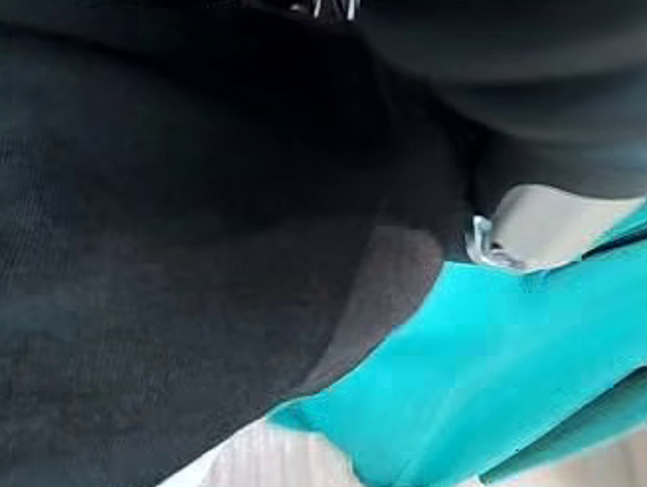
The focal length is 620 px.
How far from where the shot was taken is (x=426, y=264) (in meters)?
0.10

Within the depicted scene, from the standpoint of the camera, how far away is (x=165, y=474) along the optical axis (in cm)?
8.2

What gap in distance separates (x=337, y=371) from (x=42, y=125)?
0.183 feet

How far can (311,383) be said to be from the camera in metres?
0.09

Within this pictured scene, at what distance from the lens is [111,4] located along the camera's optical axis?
0.08m

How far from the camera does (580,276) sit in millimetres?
160

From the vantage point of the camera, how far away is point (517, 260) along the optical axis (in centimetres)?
10.2

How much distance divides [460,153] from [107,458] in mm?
69

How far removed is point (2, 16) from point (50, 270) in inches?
1.18

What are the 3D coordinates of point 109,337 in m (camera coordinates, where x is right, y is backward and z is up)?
(-0.025, -0.071, -0.011)

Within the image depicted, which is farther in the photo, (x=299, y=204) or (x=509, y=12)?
(x=299, y=204)

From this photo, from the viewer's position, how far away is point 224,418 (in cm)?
8.4

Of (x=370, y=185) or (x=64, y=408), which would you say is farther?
(x=370, y=185)

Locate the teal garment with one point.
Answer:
[582, 349]

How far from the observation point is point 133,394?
74 millimetres

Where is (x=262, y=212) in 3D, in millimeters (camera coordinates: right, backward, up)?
(-8, -83, 4)
